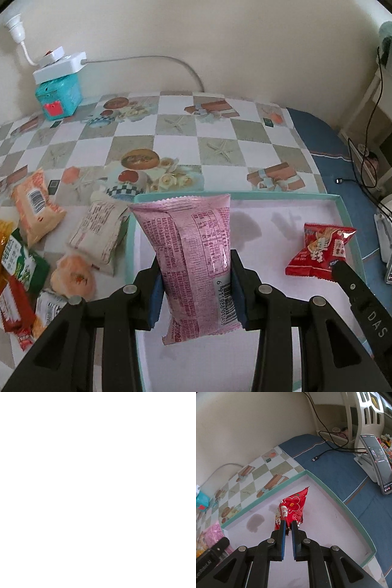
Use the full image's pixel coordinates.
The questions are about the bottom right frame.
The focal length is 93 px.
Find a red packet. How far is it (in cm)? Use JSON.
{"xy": [293, 509], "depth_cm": 14.1}
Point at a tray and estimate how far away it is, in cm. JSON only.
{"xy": [338, 522], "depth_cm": 15.4}
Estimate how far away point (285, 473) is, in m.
0.271
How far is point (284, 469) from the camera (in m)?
0.284
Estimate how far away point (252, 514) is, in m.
0.233
